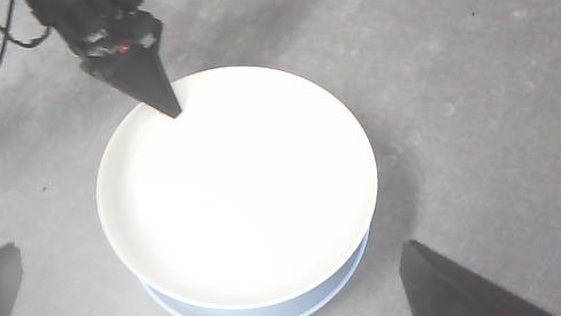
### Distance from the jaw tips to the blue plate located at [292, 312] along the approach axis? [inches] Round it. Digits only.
7

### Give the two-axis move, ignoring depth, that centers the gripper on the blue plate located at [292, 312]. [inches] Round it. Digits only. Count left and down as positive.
-2, 7

